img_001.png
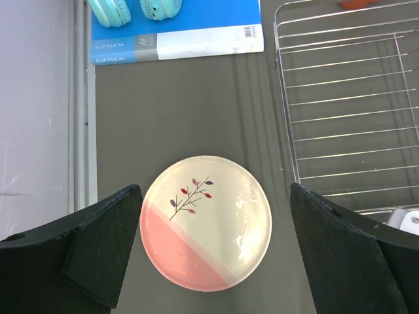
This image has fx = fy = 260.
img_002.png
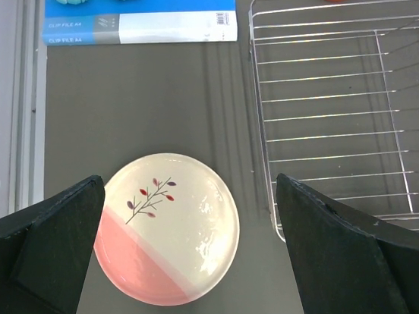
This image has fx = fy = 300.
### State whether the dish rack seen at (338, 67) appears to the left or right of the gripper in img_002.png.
right

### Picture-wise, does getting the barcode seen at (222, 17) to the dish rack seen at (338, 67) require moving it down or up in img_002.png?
down

